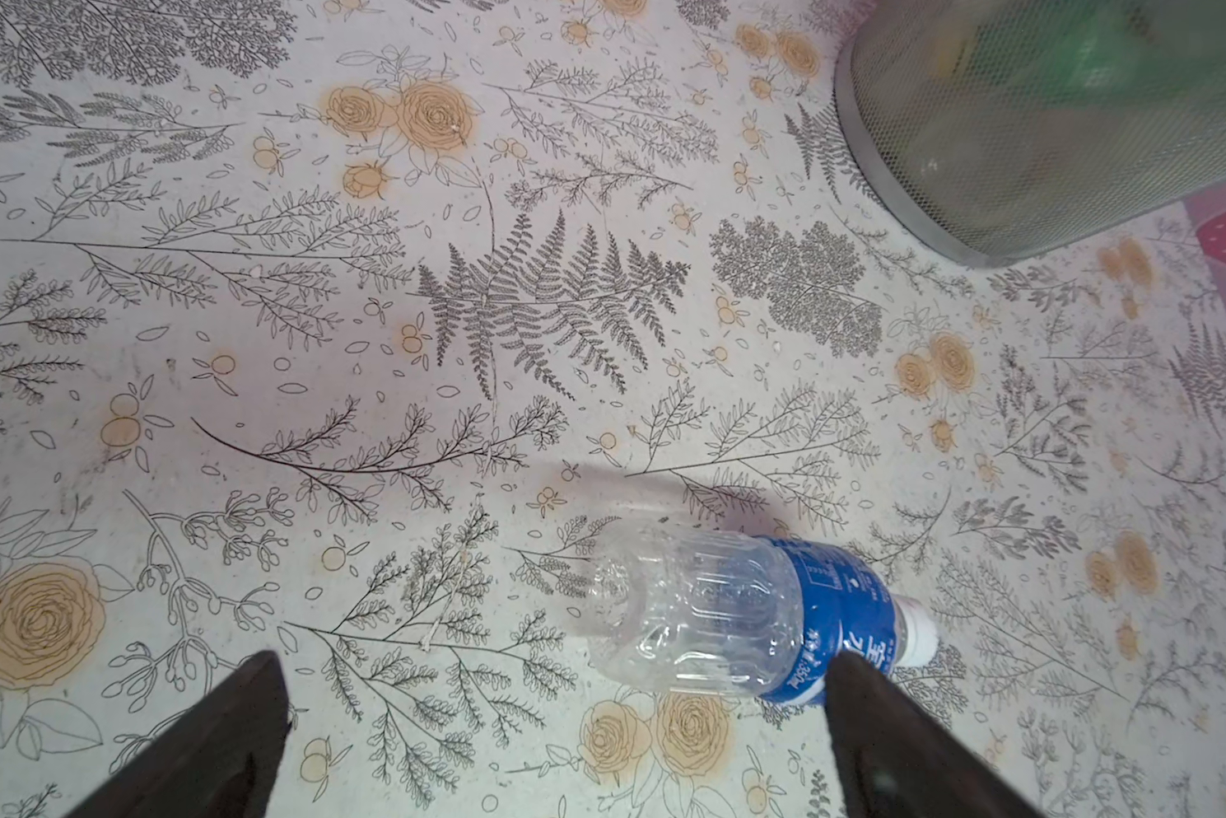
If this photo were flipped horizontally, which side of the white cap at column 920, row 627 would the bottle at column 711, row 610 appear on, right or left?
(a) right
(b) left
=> a
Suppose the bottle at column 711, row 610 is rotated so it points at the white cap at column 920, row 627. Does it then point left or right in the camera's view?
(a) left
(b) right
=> b
